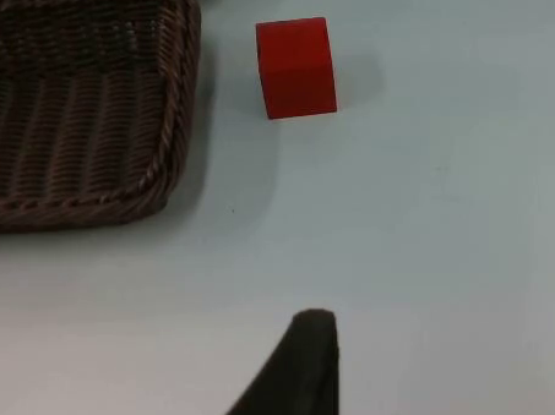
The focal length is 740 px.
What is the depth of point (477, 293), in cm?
43.2
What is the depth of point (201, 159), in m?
0.506
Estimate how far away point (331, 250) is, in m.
0.455
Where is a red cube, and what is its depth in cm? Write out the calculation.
Position in the image: (293, 49)
Endpoints: (290, 21), (301, 116)
Size in the image = sqrt((301 - 290)^2 + (116 - 21)^2) = 96 px
Physical size ≈ 6.6 cm
Distance = focal length * physical size / size in the image = 740 * 6.6 / 96 = 50.9 cm
